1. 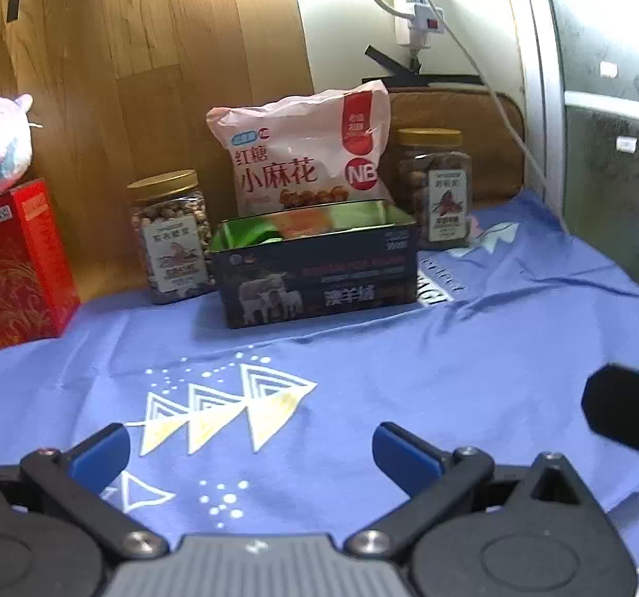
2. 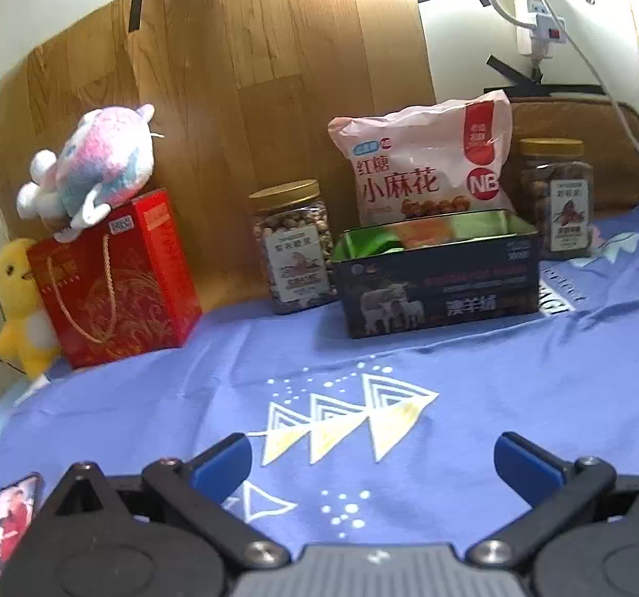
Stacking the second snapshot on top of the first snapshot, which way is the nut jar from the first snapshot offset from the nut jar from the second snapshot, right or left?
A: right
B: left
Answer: B
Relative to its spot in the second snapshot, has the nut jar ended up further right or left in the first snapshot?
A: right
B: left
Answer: B
